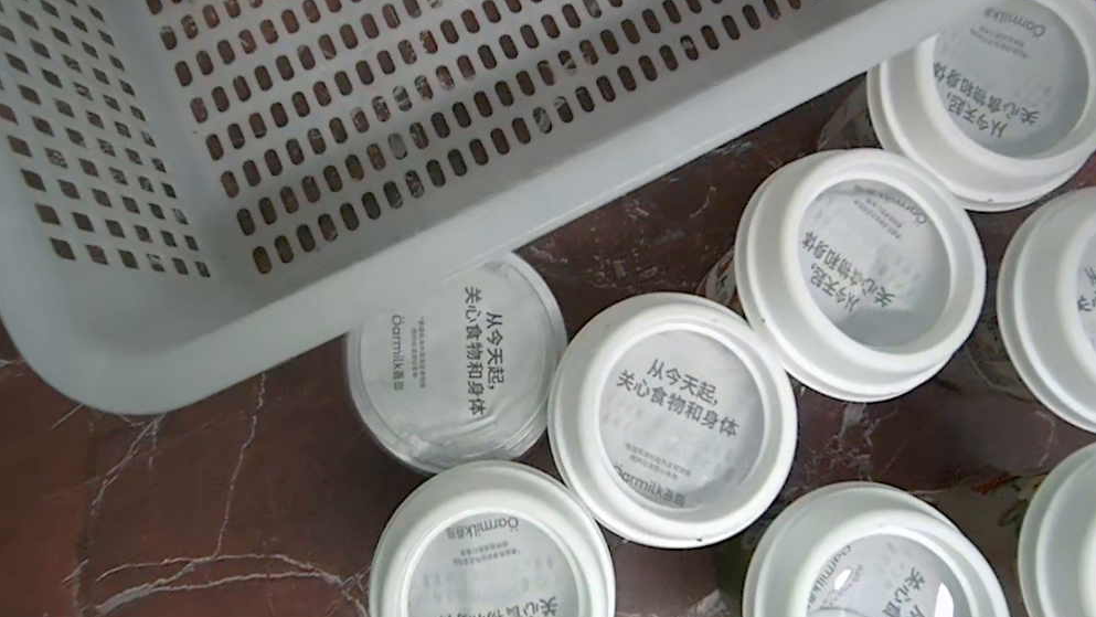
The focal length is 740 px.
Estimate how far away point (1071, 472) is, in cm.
22.3
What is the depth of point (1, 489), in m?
0.288
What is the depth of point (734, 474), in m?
0.220
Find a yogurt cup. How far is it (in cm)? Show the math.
Location: (491, 570)
Edges: (369, 599), (614, 599)
Apparent span = 614 − 369 = 245 px
Real span ≈ 6.8 cm
Distance from the camera = focal length × real span / apparent span = 740 × 6.8 / 245 = 20.5 cm
